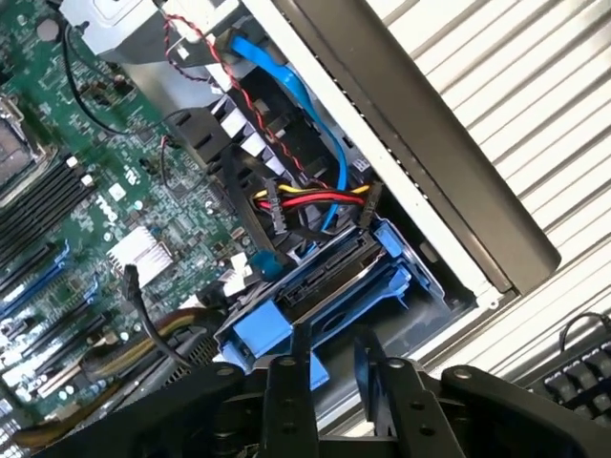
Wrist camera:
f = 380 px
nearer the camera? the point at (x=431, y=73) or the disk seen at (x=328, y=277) The disk seen at (x=328, y=277)
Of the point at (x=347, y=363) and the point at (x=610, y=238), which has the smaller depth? The point at (x=347, y=363)
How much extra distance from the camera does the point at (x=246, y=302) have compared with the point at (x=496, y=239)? Approx. 6.8 cm
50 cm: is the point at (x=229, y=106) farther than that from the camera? No
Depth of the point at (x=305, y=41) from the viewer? Approx. 18.0 cm
